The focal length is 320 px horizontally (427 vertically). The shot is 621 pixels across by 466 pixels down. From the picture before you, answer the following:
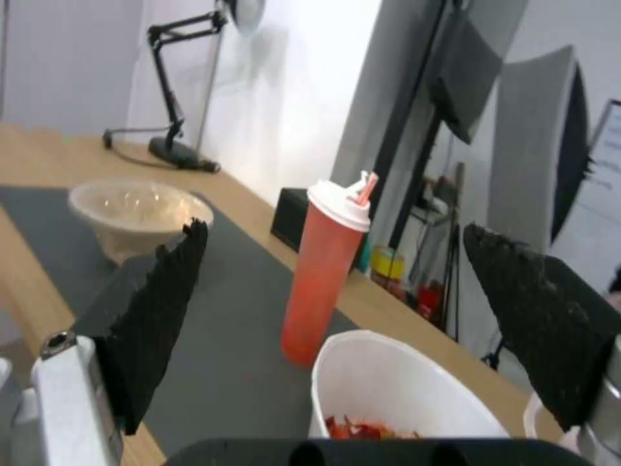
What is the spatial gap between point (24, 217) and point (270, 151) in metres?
0.62

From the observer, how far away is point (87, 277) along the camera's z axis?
434mm

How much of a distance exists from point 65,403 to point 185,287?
0.05 metres

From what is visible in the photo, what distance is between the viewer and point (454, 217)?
96.45 inches

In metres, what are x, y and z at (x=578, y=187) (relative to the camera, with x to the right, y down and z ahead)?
(1.248, -0.161, 1.445)

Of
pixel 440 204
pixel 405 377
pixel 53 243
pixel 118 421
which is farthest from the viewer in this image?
pixel 440 204

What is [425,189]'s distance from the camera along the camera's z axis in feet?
6.33

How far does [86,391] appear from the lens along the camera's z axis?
0.06 metres

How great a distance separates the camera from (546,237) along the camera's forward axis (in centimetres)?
136.1

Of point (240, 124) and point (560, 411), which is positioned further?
point (240, 124)

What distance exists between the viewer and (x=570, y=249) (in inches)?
80.14

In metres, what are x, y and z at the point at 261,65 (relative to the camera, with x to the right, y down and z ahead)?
(-0.158, -0.400, 0.994)

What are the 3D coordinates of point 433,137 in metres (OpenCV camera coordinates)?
(0.524, -0.309, 1.344)

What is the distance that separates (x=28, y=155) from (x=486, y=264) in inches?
33.04

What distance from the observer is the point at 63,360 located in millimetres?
68

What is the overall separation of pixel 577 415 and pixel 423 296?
259.2 centimetres

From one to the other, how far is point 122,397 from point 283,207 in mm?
697

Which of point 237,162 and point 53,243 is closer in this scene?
point 53,243

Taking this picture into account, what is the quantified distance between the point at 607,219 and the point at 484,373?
1.97 meters

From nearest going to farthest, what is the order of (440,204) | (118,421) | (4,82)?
(118,421) → (4,82) → (440,204)

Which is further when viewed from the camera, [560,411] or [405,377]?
[405,377]

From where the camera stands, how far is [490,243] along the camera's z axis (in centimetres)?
11.0

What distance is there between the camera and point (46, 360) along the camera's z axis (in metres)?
0.07
